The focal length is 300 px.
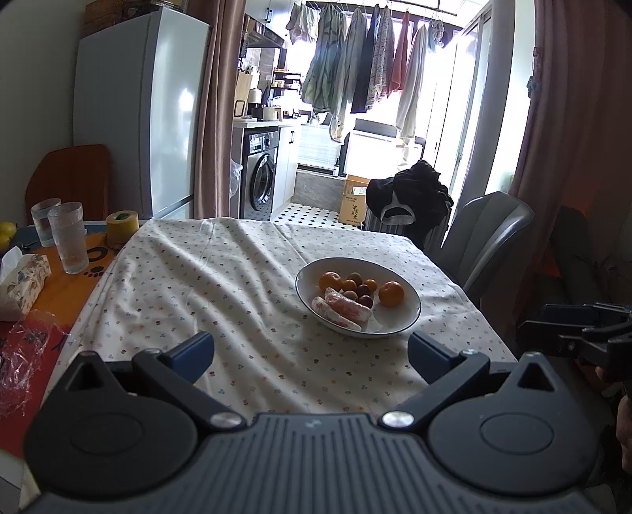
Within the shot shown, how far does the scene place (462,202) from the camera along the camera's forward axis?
135.8 cm

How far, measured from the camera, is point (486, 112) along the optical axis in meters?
1.108

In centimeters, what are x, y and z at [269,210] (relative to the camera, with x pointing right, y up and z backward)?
(-34.6, 43.8, -236.4)

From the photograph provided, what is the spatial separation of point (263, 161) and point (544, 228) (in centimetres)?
178.3

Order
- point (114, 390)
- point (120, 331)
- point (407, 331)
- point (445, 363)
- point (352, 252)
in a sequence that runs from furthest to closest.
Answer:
point (352, 252) > point (407, 331) > point (120, 331) > point (445, 363) > point (114, 390)

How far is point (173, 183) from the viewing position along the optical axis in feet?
3.690

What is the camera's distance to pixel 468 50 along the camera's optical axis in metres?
1.567

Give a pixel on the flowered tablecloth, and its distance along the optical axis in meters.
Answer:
(221, 285), 0.456 meters

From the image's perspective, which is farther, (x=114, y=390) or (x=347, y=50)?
(x=347, y=50)

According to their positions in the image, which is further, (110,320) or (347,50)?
(347,50)

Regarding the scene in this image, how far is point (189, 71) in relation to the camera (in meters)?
0.958

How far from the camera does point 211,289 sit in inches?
17.68

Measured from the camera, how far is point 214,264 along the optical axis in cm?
52.6

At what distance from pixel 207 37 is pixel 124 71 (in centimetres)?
42.4

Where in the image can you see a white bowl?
(402, 322)

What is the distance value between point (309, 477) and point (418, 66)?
7.711 feet

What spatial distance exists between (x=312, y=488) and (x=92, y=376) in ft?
0.250

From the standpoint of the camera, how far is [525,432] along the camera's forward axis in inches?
1.75

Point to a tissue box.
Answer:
[21,285]

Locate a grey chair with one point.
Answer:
(486,237)

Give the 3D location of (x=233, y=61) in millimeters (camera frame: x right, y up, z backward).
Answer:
(-377, 972, -1136)

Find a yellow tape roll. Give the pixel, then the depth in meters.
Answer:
(122, 226), 0.536 meters
